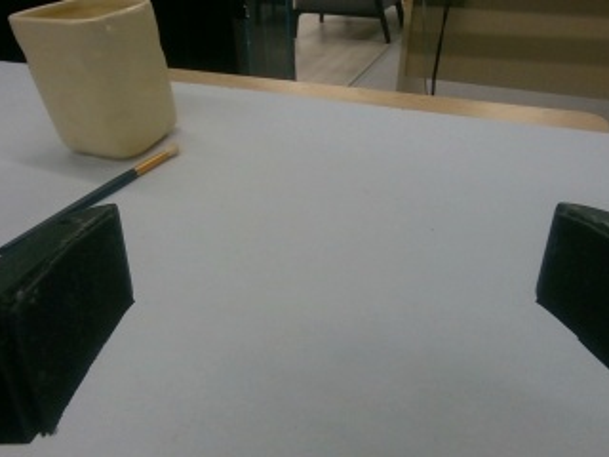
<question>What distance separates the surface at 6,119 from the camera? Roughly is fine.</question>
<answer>0.44 m</answer>
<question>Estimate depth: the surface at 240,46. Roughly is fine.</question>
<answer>1.66 m</answer>
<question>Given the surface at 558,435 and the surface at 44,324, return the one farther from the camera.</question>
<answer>the surface at 558,435</answer>
